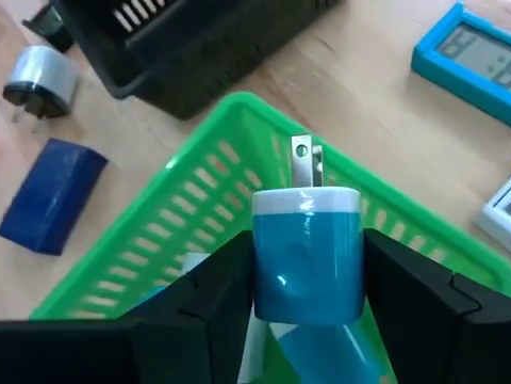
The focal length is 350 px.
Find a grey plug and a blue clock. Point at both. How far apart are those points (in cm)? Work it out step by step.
Grey plug: at (39, 80), depth ~ 20.9 cm
Blue clock: at (497, 64), depth ~ 15.9 cm
Gap in the image plane ~ 24.8 cm
Depth gap = 20.9 - 15.9 = 5.0 cm
Straight-line distance = sqrt(gap in the image plane**2 + depth gap**2) = sqrt(24.8**2 + 5.0**2) = 25.3 cm
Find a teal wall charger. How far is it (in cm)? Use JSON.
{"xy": [306, 261], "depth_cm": 8.9}
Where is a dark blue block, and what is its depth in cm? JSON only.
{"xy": [53, 197], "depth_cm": 18.8}
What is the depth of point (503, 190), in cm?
14.0
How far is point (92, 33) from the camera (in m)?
0.19
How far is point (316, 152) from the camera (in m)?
0.10
